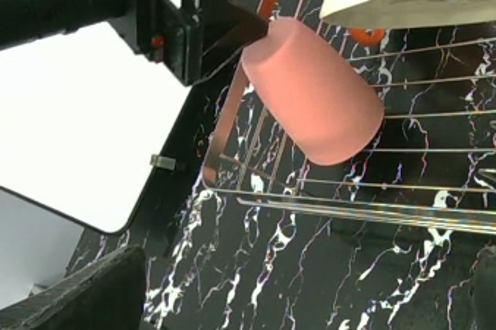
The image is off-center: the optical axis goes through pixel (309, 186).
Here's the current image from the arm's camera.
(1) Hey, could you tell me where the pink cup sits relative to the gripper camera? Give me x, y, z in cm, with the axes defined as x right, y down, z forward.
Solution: (-0.1, -7.3, 41.6)
